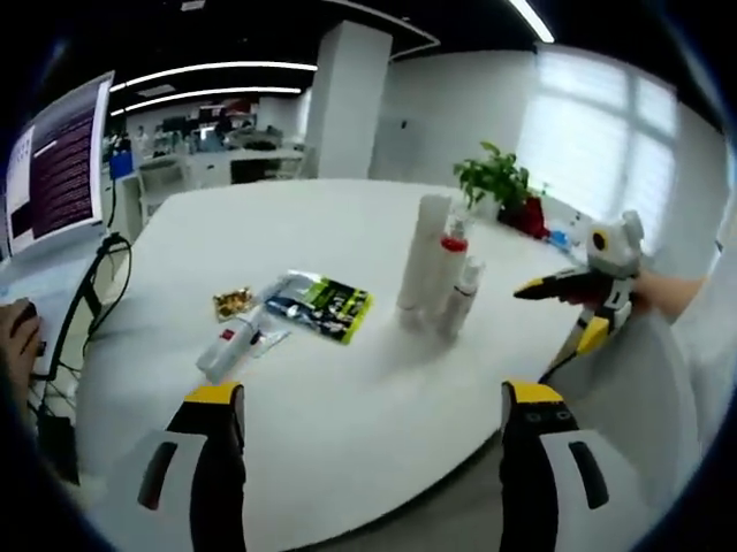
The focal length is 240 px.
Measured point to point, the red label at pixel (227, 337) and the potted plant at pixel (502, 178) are 43 in apart.
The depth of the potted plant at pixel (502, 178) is 35 in.
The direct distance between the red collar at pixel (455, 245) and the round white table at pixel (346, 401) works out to 9 in.
